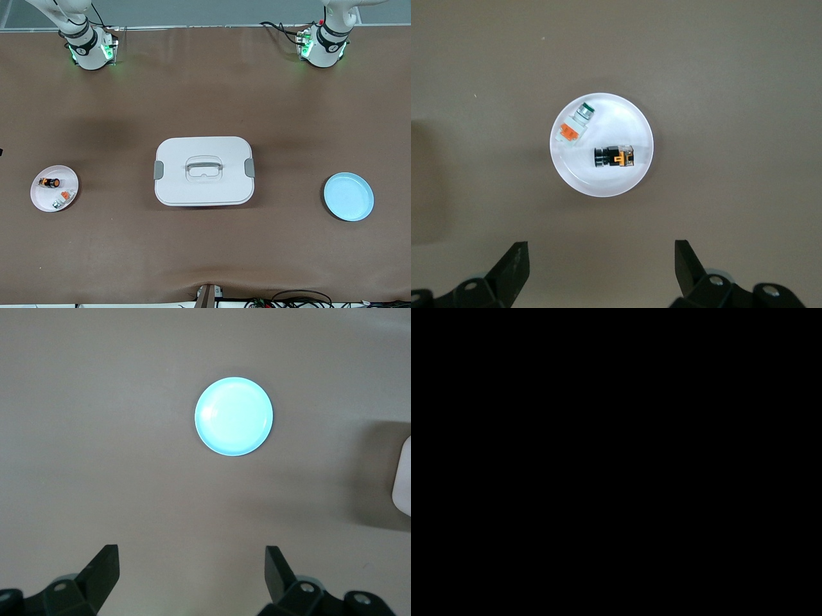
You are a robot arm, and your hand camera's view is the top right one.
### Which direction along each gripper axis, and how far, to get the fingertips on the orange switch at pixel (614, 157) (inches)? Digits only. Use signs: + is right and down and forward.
0, -1, 10

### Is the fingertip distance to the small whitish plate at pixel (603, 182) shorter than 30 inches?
Yep.

